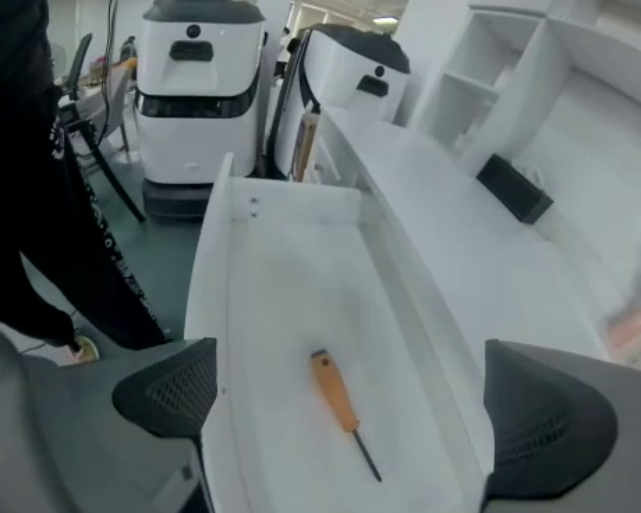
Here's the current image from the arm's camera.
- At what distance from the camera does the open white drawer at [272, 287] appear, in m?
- 0.313 m
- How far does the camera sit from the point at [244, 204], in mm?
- 348 mm
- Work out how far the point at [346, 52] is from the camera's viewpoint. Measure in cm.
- 66.6 cm
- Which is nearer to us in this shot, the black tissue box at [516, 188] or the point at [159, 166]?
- the black tissue box at [516, 188]
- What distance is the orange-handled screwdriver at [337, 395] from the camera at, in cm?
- 22.7 cm
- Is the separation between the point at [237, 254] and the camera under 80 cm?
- yep
